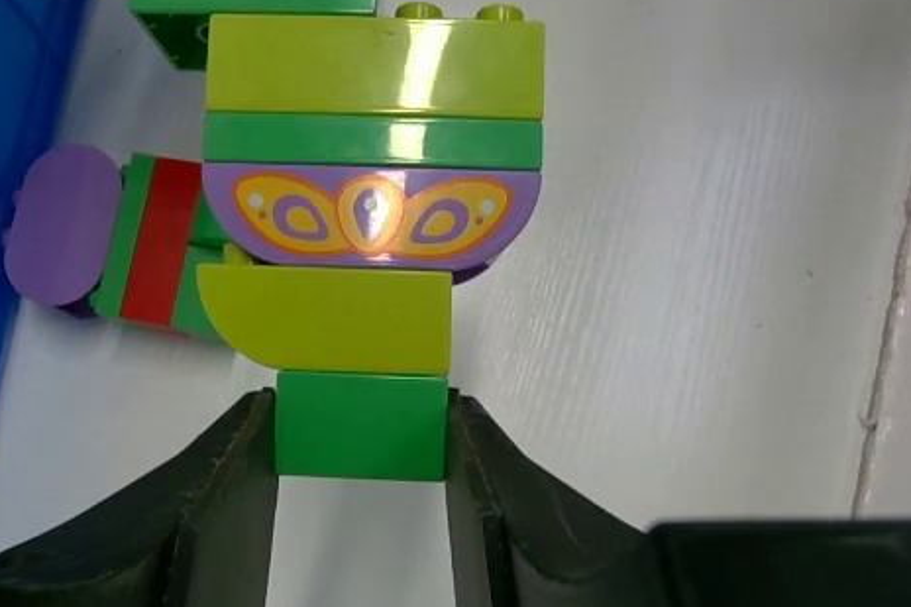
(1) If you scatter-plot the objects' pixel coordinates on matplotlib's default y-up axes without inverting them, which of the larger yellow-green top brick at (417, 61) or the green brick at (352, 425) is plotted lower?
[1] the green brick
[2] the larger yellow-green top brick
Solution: [2]
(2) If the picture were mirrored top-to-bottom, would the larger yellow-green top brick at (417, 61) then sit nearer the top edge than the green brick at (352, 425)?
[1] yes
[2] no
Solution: [2]
